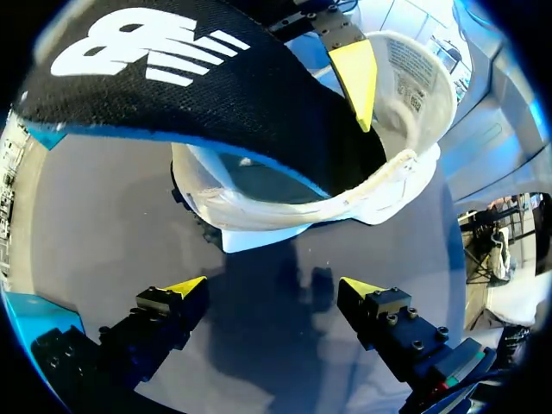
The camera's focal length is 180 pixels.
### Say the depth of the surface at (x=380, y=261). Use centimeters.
Around 17.1 centimeters.

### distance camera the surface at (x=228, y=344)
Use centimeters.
Around 13.8 centimeters.

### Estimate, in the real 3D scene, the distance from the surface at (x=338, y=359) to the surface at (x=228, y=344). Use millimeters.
Around 118 millimeters.

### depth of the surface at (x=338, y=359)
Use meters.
Around 0.139 meters.

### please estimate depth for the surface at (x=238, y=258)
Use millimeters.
Around 163 millimeters.

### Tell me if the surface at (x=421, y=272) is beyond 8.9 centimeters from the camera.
Yes.

